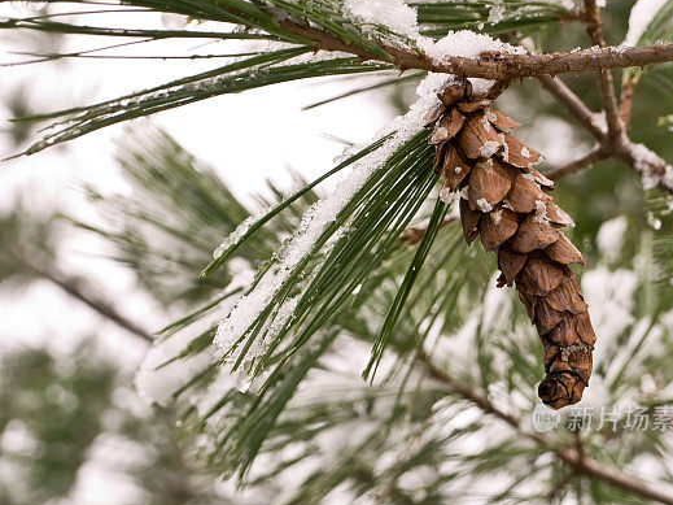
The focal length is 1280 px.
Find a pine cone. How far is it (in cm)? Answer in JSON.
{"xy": [516, 231], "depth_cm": 46.0}
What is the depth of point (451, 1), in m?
0.535
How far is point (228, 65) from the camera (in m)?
0.438
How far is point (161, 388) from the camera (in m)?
0.609
